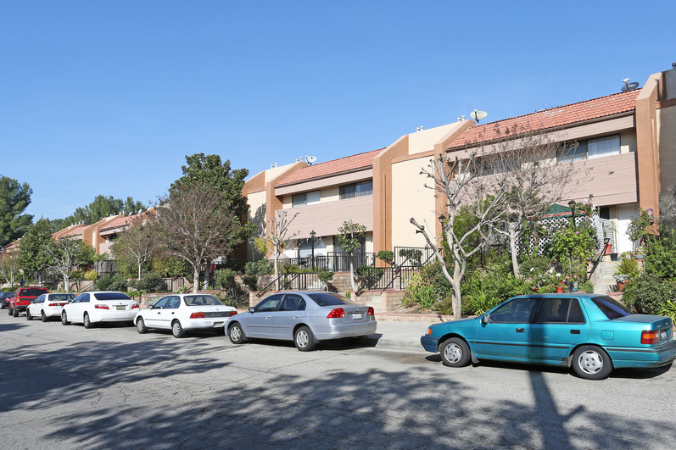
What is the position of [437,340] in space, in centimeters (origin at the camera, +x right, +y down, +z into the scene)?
(195, 225, 1134)

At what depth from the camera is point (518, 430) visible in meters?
6.56

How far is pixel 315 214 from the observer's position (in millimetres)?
34506

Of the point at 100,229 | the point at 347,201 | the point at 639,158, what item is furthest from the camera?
the point at 100,229

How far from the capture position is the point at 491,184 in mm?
22828

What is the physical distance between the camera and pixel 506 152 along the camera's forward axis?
2156cm

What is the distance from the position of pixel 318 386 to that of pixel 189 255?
22.6 metres

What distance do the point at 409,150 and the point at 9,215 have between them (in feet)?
217

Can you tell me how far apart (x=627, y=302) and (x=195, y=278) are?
2096cm

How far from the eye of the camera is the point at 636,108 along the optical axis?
2092 centimetres

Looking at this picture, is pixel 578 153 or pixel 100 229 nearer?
pixel 578 153

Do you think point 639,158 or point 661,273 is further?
point 639,158

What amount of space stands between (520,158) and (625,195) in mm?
4581

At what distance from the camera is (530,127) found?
22.7m

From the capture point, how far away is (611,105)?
22.6 m

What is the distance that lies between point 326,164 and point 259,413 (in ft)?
95.9

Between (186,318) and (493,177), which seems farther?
(493,177)

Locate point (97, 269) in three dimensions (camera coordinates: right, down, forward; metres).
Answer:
(-21.41, 3.98, 53.43)

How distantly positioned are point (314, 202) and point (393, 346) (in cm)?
2196

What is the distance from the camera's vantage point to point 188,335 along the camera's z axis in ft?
62.6

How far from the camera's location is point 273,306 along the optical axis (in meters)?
14.9

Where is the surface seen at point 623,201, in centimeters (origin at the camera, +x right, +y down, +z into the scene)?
(1085, -90, 2140)

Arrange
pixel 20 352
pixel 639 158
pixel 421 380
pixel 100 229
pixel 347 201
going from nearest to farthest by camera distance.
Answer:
pixel 421 380, pixel 20 352, pixel 639 158, pixel 347 201, pixel 100 229
